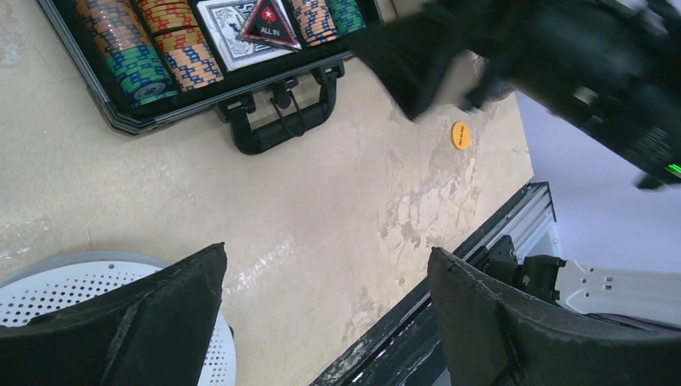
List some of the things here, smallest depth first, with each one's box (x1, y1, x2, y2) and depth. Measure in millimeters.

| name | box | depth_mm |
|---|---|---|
| white perforated round stool | [0, 251, 236, 386] | 223 |
| orange poker chip | [88, 23, 143, 36] | 260 |
| green poker chip | [106, 46, 157, 68] | 271 |
| green poker chip | [120, 74, 172, 101] | 271 |
| green poker chip | [114, 60, 166, 82] | 272 |
| orange poker chip | [170, 56, 218, 69] | 294 |
| orange poker chip | [170, 58, 219, 72] | 304 |
| white playing card deck | [197, 0, 292, 71] | 331 |
| black triangular all-in button | [243, 0, 298, 46] | 351 |
| yellow round token | [451, 121, 471, 150] | 594 |

